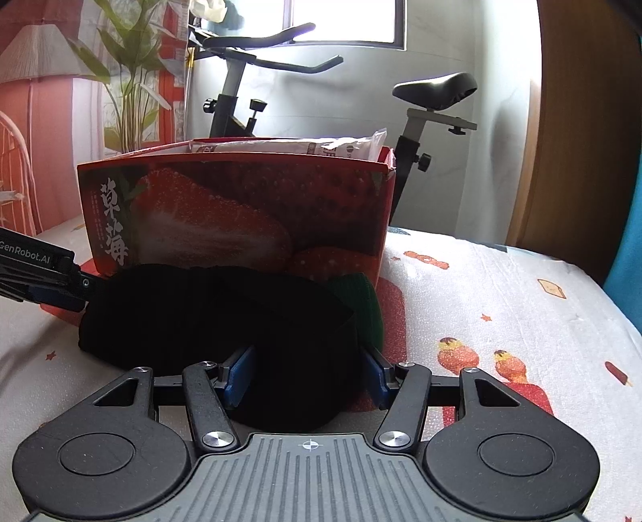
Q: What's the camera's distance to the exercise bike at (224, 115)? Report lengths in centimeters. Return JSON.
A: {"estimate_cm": 84.6}
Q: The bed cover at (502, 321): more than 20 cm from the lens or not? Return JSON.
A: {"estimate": true}
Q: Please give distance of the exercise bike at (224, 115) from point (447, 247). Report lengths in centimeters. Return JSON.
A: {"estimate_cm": 81.3}
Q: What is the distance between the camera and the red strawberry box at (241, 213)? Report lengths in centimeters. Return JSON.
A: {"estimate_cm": 20.3}
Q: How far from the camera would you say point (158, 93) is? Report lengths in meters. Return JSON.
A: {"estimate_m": 0.622}
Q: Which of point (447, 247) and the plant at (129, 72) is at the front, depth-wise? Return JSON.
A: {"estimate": "point (447, 247)"}
